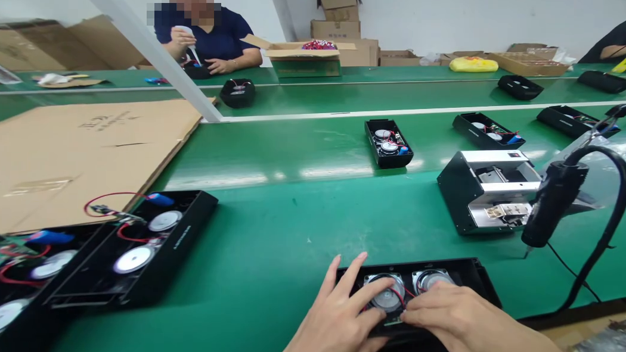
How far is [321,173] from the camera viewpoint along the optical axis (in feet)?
1.717

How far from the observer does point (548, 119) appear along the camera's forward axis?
1.588ft

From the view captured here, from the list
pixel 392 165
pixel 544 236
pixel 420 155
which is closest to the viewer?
pixel 544 236

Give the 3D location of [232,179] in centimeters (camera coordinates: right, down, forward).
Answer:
(-19.4, 1.2, 56.9)

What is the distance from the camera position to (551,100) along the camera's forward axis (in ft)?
2.703

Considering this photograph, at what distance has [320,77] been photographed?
105.0cm

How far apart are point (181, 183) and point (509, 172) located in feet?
2.573

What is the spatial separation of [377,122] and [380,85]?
0.641 m

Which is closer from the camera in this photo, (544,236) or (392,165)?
(544,236)

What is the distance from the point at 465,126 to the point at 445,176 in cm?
32.6

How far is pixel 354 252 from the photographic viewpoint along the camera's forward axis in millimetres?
352

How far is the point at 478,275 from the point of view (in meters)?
0.219

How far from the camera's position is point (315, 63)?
1.010m

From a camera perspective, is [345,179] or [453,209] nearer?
[453,209]

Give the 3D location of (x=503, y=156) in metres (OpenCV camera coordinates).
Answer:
(0.351, -0.051, 0.264)

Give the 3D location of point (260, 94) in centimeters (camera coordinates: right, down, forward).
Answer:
(-27.3, -59.8, 117.4)

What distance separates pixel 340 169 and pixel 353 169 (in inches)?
1.44

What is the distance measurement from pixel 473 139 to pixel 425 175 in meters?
0.262

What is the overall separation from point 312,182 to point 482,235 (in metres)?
0.412

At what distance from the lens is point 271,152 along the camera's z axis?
63.4cm

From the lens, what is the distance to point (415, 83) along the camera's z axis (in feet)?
3.055

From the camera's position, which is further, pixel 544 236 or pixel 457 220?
pixel 457 220

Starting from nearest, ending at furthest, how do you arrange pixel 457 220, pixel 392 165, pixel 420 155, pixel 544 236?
pixel 544 236
pixel 457 220
pixel 392 165
pixel 420 155
